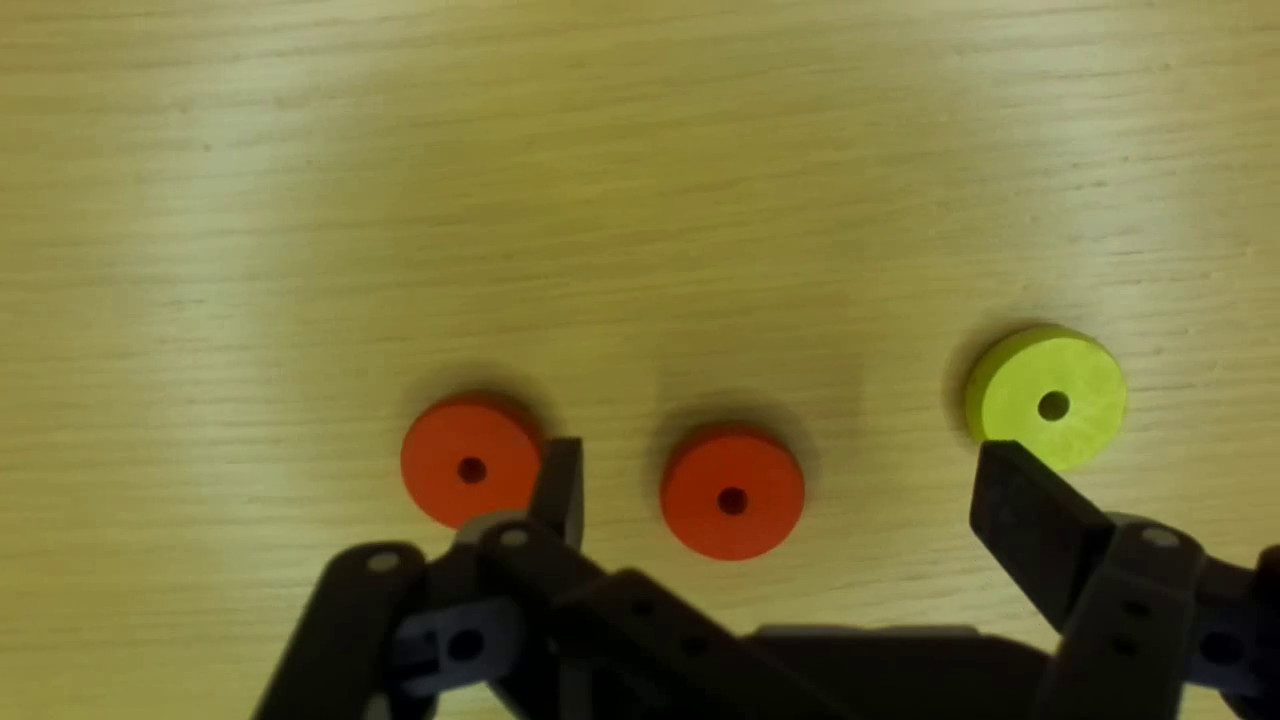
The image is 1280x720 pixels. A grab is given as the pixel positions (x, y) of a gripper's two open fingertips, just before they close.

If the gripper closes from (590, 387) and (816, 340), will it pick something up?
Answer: No

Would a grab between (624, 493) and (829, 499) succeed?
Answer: Yes

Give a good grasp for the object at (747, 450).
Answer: [[623, 508], [839, 462]]

